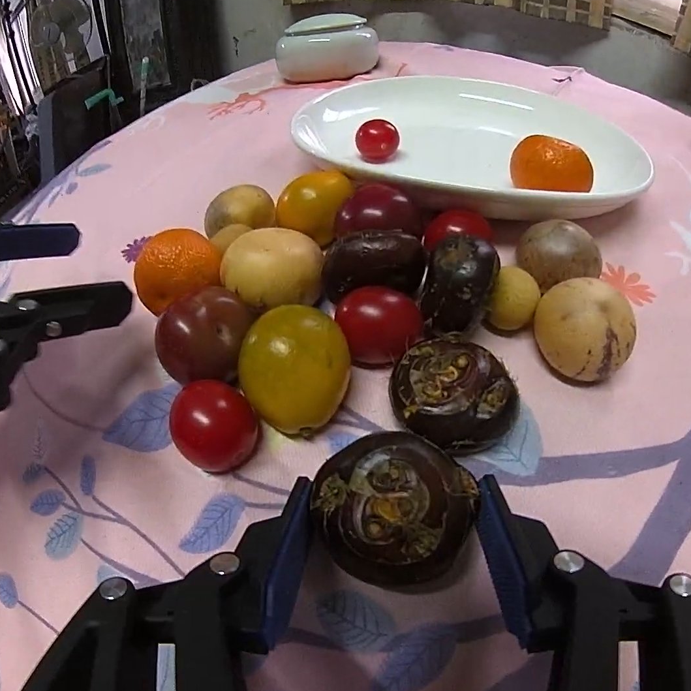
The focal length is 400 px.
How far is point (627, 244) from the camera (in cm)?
20.1
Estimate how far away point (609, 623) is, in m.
0.06
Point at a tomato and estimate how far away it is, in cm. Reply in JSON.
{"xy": [213, 425], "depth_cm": 11.6}
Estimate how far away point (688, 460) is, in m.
0.13
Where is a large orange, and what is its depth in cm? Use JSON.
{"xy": [177, 263], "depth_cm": 14.5}
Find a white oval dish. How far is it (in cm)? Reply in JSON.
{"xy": [460, 128], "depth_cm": 27.3}
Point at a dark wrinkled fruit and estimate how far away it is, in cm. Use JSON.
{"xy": [395, 507], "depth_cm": 10.0}
